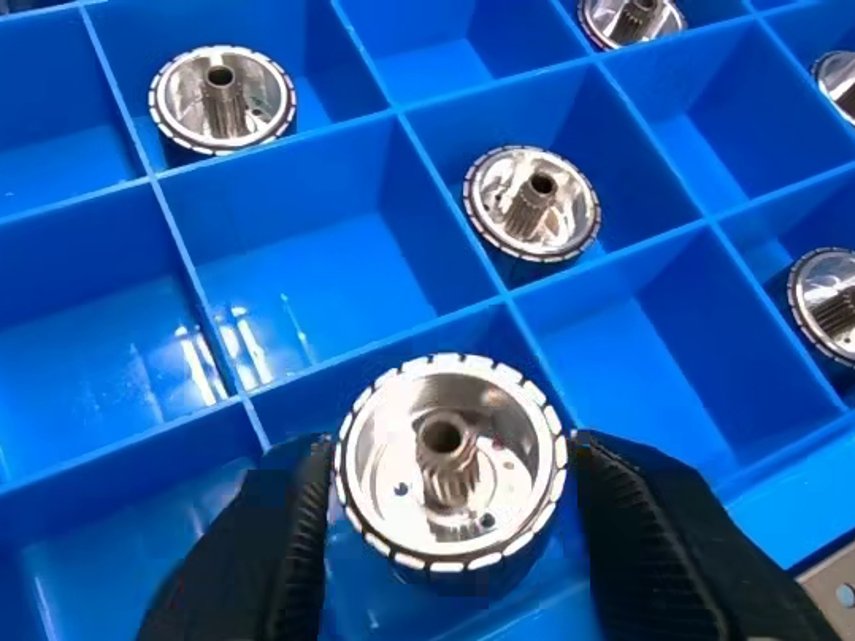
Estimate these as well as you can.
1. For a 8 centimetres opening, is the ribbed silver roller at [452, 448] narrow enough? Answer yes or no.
Yes
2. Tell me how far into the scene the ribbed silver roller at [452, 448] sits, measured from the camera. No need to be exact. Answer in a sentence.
From the viewpoint of this photo, the ribbed silver roller at [452, 448] is 10 centimetres away.
